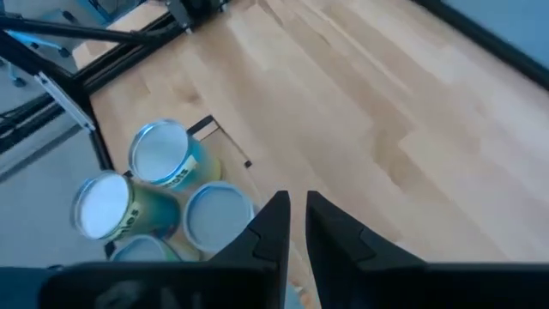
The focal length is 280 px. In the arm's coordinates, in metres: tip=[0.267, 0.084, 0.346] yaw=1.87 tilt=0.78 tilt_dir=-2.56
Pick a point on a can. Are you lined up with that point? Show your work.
Can: at (172, 162)
Spot straight below the gripper: (344, 249)
Error right in the image ≈ -0.148 m
Error up in the image ≈ 0.071 m
Image right, in the arm's axes = (cos(yaw), sin(yaw)) = (cos(1.87), sin(1.87)) = (-0.295, 0.956)
Image up, in the arm's axes = (-sin(yaw), cos(yaw)) = (-0.956, -0.295)
Move = error right × image right + error up × image up = -0.148 × (-0.295, 0.956) + 0.071 × (-0.956, -0.295) = (-0.024, -0.162) m
New position = tip + move = (0.267, 0.084) + (-0.024, -0.162) = (0.243, -0.078) m
Length of the move = √((-0.024)² + (-0.162)²) = 0.164 m
Lined up (within 0.02 m)? 0.164 ≥ 0.02, so no
